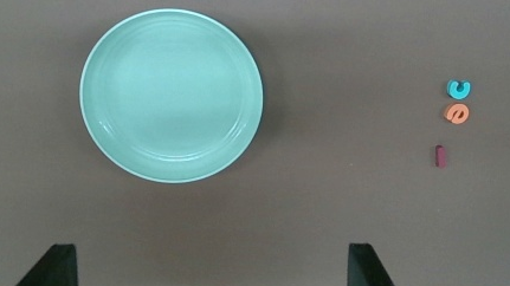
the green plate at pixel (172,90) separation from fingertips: 362 millimetres
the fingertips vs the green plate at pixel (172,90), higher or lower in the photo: lower
